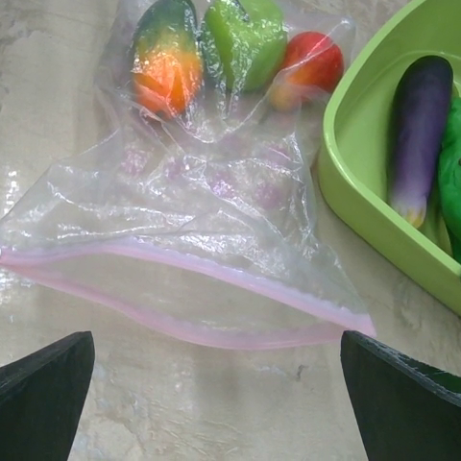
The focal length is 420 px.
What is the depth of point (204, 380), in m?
0.308
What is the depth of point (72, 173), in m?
0.270
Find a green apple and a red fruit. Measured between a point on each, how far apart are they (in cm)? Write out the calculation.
Green apple: pixel (244, 37), depth ~ 34.5 cm
Red fruit: pixel (312, 67), depth ~ 36.0 cm
Difference across the image ~ 6.3 cm
Depth difference = 36.0 - 34.5 = 1.5 cm
Distance = sqrt(difference across the image**2 + depth difference**2) = sqrt(6.3**2 + 1.5**2) = 6.5 cm
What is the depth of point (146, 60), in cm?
33.4
